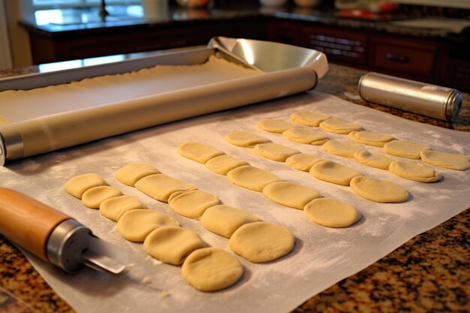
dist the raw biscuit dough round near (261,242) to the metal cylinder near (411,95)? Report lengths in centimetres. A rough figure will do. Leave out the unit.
40

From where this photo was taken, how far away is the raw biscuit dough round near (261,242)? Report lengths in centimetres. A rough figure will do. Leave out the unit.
76

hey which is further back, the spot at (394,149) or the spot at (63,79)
spot at (63,79)

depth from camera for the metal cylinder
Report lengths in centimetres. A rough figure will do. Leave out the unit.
105

